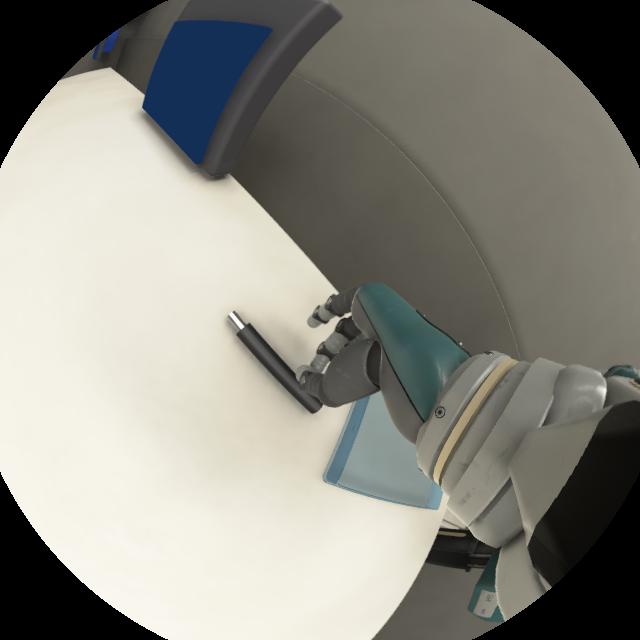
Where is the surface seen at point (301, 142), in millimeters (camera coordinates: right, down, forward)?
(-55, -532, 484)

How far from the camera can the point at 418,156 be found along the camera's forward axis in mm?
426

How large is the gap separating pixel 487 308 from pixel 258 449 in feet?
2.165

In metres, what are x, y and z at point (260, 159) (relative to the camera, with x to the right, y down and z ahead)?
(-0.206, -0.557, 0.575)

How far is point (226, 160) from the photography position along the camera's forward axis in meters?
0.242

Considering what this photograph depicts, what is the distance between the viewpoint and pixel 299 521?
0.537 feet

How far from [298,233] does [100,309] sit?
0.648 m

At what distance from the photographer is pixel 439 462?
51 mm

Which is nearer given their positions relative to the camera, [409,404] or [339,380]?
[409,404]

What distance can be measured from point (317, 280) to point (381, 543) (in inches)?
17.60

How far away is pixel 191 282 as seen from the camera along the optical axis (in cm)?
20.4

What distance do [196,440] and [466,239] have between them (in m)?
0.651

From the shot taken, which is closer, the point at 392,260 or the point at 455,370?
the point at 455,370

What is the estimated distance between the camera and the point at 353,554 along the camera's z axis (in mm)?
167

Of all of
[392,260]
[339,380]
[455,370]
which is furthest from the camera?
[392,260]

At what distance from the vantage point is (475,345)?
0.578m

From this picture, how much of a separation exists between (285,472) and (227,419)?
0.279 ft

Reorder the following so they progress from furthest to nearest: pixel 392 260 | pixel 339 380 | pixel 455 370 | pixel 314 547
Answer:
pixel 392 260
pixel 314 547
pixel 339 380
pixel 455 370

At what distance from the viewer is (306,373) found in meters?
0.161

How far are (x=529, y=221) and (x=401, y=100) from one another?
1.611 ft

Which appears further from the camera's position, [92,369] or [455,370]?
[92,369]

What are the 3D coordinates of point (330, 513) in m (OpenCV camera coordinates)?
(0.013, 0.238, 0.186)

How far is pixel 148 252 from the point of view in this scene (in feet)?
0.589
